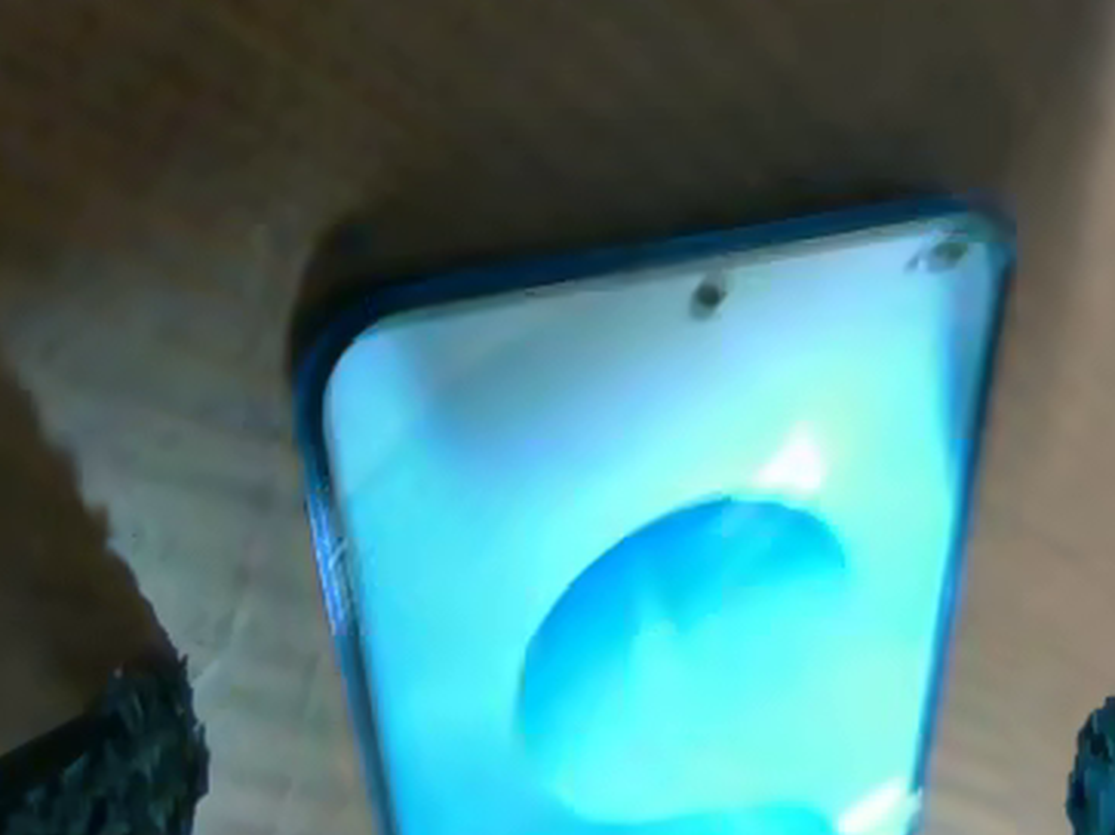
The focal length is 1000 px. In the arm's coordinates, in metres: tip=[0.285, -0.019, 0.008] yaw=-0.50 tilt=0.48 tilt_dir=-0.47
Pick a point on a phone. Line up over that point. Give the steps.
Phone: at (655, 615)
Spot straight below the gripper: (563, 672)
Gap right in the picture: about 0.011 m
Gap up in the picture: about 0.004 m
Picture right, in the arm's axes = (cos(yaw), sin(yaw)) = (cos(-0.50), sin(-0.50)) = (0.878, -0.479)
Picture up, in the arm's axes = (-sin(yaw), cos(yaw)) = (0.479, 0.878)
Move = gap right * picture right + gap up * picture up = 0.011 * (0.878, -0.479) + 0.004 * (0.479, 0.878) = (0.012, -0.002) m
Goal = tip + move = (0.285, -0.019) + (0.012, -0.002) = (0.297, -0.021) m
Distance to move = sqrt(0.012^2 + (-0.002)^2) = 0.012 m
Lined up before moving (within 0.02 m)? 0.012 < 0.02, so yes
